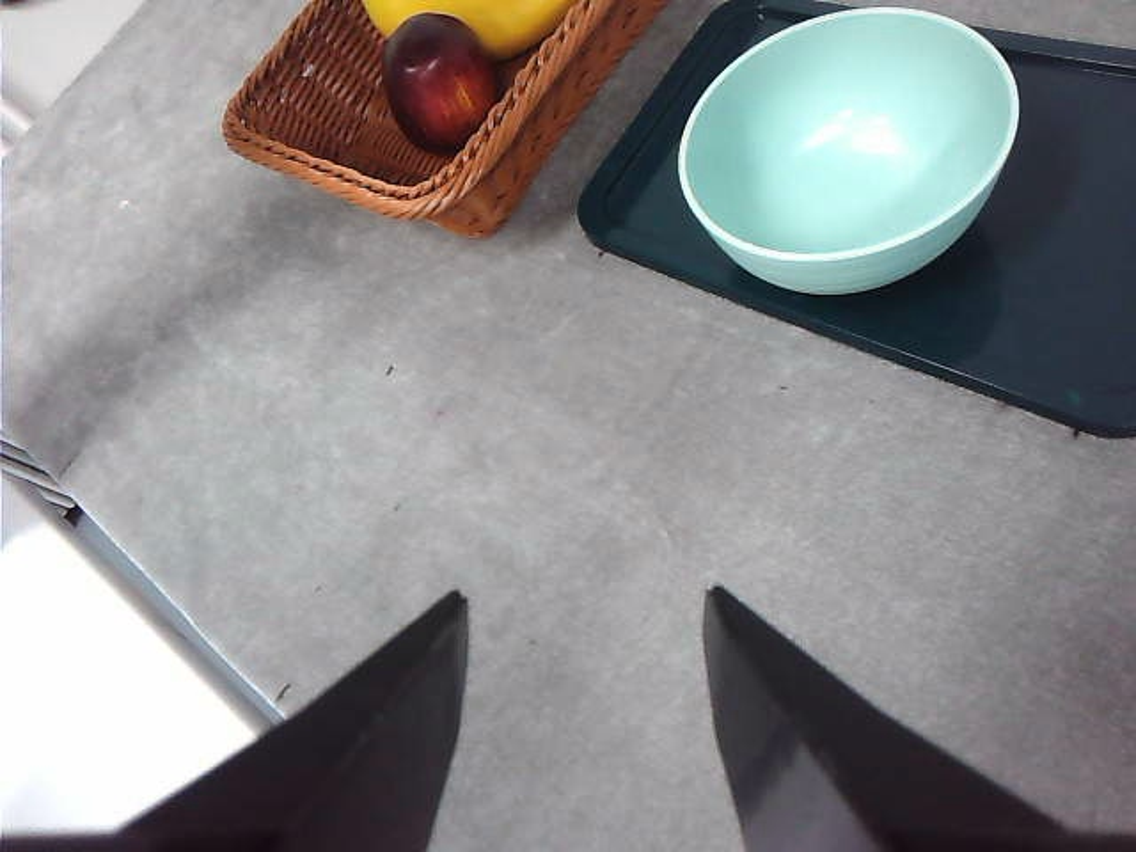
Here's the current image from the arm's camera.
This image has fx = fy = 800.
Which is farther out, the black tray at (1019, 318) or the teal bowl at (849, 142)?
The teal bowl

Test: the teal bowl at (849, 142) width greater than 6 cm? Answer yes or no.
Yes

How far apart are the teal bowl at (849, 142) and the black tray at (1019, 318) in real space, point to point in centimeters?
Around 11.3 cm

